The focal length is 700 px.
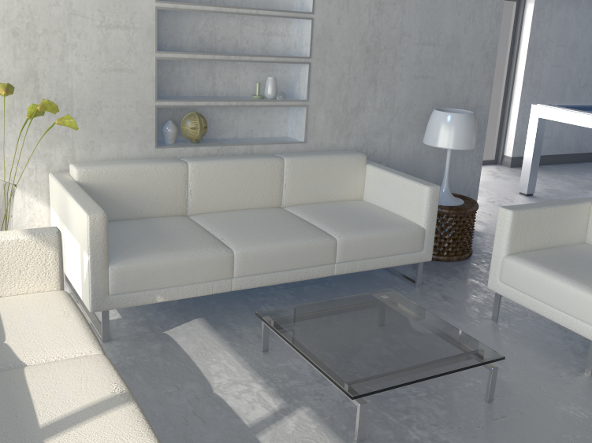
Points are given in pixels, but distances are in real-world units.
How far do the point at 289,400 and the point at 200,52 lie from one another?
2123 millimetres

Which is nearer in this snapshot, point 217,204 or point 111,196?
point 111,196

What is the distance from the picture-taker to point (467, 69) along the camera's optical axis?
15.5ft

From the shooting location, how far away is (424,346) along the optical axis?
2.79m

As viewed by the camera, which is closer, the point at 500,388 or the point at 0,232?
the point at 0,232

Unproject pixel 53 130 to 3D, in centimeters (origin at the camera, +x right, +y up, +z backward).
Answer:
(-120, 45, -355)

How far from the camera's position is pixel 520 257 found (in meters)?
3.35

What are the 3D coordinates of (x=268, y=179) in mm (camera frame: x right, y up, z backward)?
(-153, 239, -3935)

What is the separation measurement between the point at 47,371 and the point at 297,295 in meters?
1.79

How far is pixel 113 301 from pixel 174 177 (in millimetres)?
852

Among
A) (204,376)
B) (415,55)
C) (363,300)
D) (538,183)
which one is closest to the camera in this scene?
(204,376)

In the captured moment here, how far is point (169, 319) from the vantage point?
3.36m

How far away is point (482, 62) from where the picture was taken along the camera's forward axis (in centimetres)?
477

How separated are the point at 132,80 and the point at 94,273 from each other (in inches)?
46.0

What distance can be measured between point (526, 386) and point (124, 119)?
7.79 feet

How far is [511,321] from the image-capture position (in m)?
3.54

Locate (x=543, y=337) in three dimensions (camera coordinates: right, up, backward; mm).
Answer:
(1215, -573, -3369)

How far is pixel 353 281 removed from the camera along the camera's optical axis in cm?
397

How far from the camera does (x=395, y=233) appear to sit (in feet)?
12.2

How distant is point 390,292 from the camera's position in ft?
10.9

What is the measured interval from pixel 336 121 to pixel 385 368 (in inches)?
82.4

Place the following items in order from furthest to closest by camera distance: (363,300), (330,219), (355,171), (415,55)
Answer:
(415,55)
(355,171)
(330,219)
(363,300)
